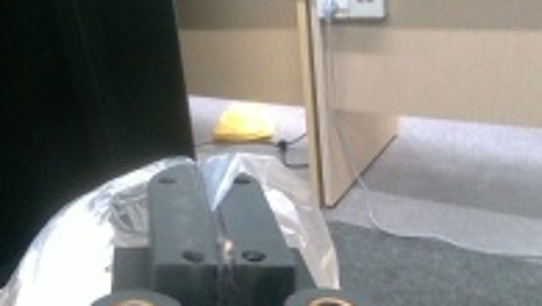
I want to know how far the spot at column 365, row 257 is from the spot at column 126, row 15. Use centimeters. roughly 87.7 centimeters
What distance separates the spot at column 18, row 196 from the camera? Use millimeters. Roughly 1456 millimeters from the viewpoint.
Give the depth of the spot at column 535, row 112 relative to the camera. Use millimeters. That's 1499 millimeters.
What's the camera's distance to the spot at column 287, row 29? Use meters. 1.651 meters from the camera.
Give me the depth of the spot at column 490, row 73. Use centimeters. Looks like 149.5 centimeters.
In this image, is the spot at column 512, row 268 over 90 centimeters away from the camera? Yes
